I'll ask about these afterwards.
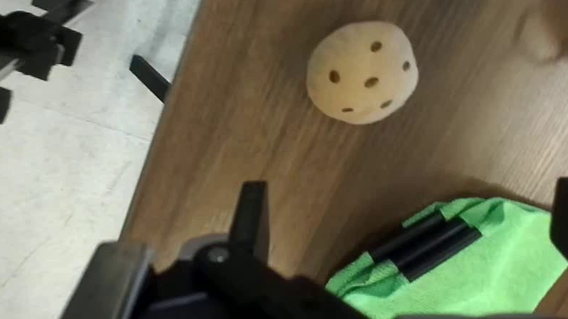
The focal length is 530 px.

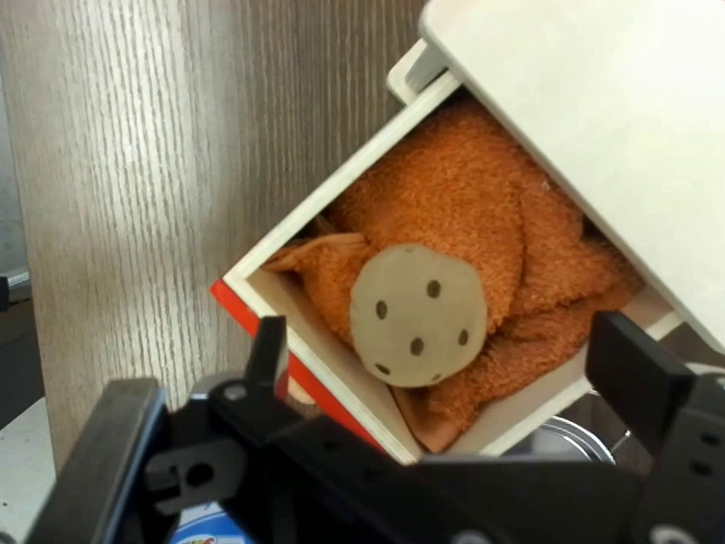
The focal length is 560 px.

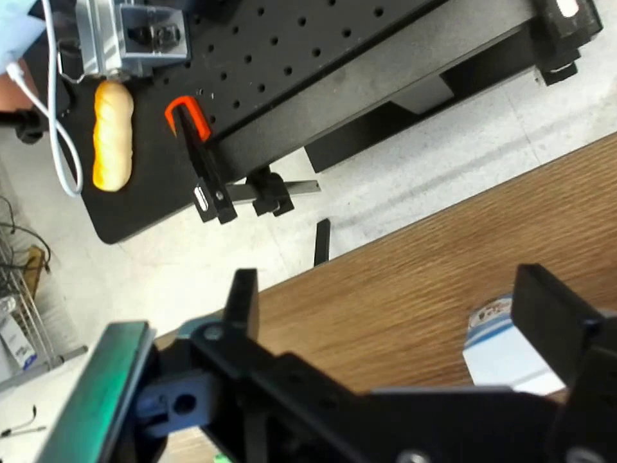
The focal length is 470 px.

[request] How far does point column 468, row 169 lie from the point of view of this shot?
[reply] approximately 42.3 inches
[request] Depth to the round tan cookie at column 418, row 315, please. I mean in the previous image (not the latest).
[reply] approximately 7.9 inches
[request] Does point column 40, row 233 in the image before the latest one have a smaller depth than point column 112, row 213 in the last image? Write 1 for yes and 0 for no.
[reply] 1
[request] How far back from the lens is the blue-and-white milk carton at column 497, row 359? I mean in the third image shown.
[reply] approximately 10.4 inches
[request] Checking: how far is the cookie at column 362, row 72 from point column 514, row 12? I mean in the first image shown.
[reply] approximately 3.7 inches
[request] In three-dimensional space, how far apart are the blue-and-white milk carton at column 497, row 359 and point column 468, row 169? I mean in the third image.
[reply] approximately 34.6 inches
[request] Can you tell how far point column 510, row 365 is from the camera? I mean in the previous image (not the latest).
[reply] approximately 8.6 inches
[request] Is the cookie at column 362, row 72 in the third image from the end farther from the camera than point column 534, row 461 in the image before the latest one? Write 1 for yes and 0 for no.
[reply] 1
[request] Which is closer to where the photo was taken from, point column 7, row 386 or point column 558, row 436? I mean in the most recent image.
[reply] point column 558, row 436
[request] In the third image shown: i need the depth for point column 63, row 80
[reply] approximately 18.4 inches
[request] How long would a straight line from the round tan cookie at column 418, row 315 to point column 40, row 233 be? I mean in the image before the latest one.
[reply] approximately 7.7 inches
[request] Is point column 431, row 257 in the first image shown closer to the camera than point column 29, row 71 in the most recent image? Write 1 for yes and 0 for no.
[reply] 1
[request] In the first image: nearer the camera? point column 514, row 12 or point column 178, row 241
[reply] point column 514, row 12
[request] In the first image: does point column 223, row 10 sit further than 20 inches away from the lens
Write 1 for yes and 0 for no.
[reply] 0
